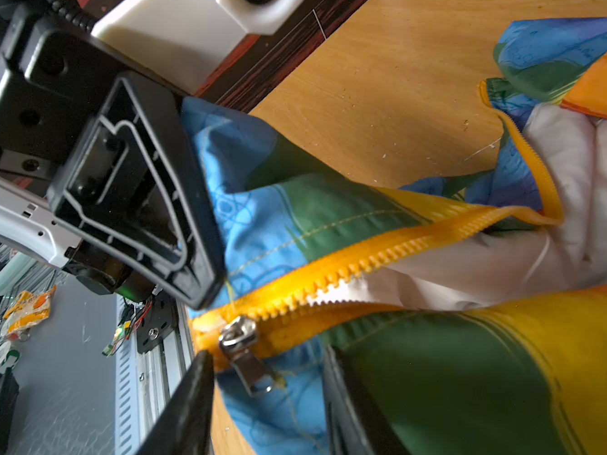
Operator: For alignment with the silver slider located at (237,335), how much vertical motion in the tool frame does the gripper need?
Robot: up by 15 mm
